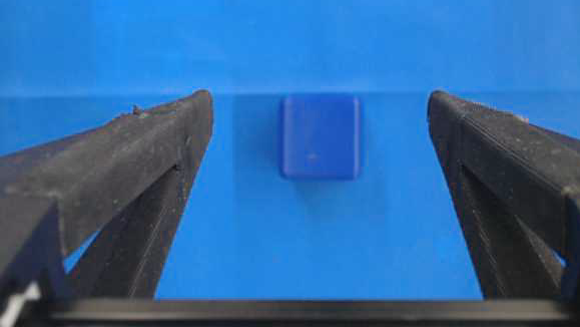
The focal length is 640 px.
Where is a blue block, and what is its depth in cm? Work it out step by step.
Location: (319, 136)
Edges: (320, 94), (320, 180)
Span in pixels = 180 - 94 = 86 px
True span ~ 4.1 cm
Depth = focal length * true span / span in pixels = 640 * 4.1 / 86 = 30.5 cm
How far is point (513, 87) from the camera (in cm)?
34.8
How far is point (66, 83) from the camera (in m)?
0.359
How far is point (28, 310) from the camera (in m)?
0.085
